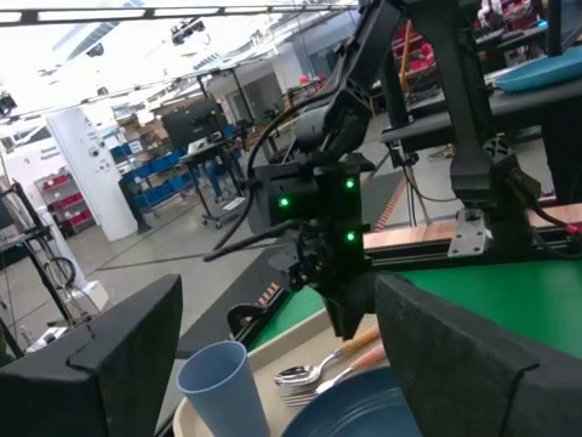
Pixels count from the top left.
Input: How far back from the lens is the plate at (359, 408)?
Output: ~463mm
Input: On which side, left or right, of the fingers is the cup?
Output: left
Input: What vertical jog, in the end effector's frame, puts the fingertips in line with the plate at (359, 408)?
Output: 310mm down
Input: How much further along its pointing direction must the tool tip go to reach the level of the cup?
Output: ~238mm
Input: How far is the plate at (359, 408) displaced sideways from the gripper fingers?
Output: 126mm right
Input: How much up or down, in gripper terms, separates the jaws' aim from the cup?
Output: 290mm down
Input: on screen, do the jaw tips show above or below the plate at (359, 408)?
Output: above
